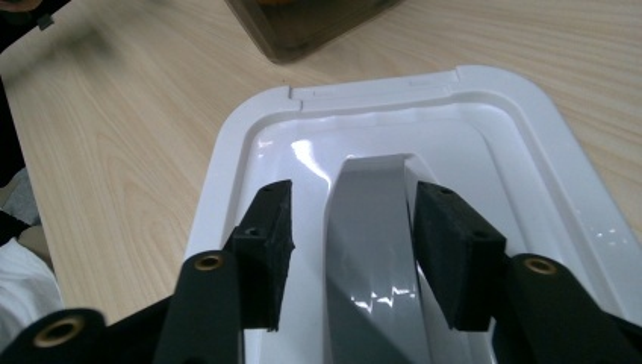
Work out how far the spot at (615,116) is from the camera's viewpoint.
~15.3 centimeters

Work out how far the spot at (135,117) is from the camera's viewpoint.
~28.1 centimeters

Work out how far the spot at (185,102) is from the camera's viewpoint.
~26.9 centimeters

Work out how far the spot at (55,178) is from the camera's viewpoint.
~27.5 centimeters

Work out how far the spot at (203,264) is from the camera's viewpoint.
~6.9 centimeters

